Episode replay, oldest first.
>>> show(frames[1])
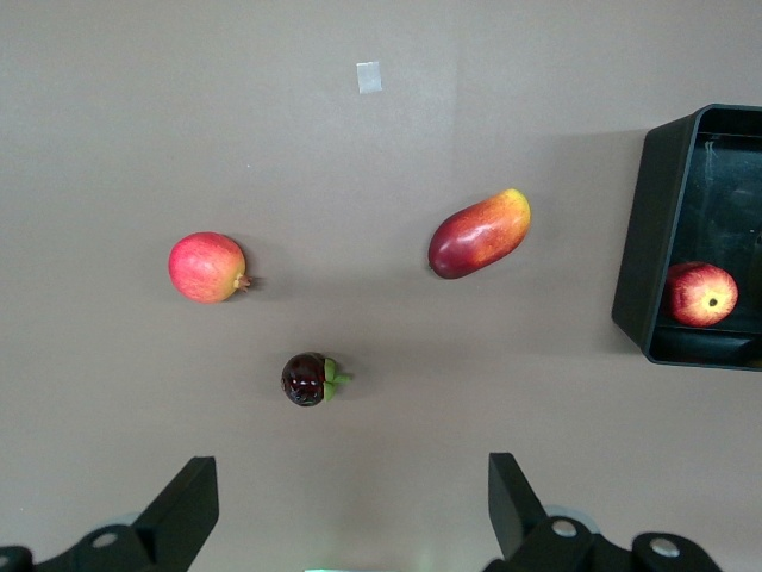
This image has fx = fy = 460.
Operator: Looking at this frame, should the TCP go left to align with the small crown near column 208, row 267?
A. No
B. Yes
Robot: B
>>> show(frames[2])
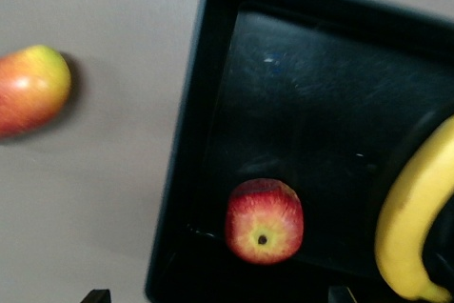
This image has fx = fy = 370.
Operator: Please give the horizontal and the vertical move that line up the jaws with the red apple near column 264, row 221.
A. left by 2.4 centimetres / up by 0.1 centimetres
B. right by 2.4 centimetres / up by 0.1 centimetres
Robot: B
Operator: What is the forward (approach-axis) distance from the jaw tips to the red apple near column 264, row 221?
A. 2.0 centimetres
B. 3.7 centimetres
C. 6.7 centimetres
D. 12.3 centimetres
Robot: D
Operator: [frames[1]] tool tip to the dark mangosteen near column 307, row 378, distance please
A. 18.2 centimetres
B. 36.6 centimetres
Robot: B
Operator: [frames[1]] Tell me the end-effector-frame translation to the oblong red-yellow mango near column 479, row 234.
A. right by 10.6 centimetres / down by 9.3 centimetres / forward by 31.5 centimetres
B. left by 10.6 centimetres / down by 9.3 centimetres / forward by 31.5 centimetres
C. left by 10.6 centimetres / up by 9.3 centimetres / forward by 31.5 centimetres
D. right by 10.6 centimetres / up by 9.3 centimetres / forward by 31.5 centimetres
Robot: D
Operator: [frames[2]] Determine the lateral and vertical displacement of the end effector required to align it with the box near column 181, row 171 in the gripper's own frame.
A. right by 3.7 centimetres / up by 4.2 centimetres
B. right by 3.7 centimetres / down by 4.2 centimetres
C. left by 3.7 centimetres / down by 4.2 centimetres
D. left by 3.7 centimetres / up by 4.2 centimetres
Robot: D
